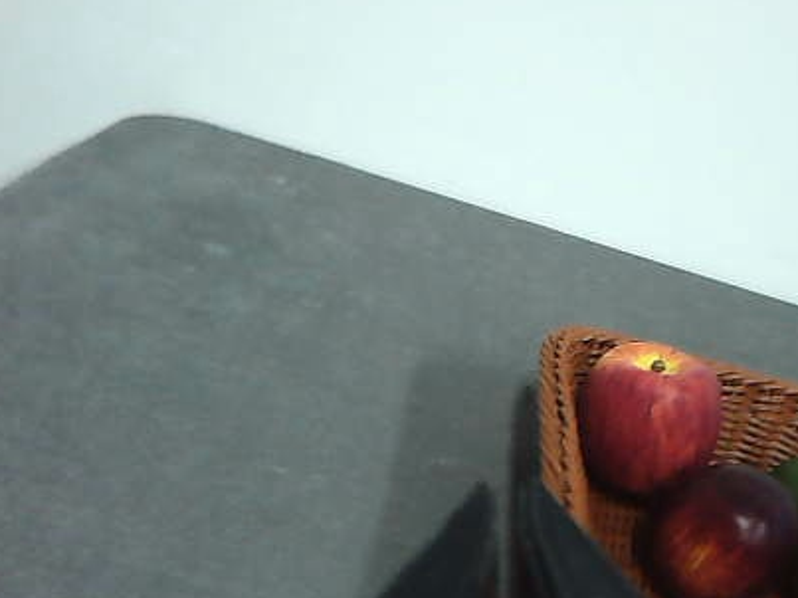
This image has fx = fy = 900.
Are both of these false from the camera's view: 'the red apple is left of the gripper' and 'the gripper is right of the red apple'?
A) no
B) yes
B
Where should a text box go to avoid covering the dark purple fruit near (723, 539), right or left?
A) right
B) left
B
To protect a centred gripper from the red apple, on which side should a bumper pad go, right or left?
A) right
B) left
A
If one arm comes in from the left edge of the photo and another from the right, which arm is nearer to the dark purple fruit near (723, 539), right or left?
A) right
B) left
A
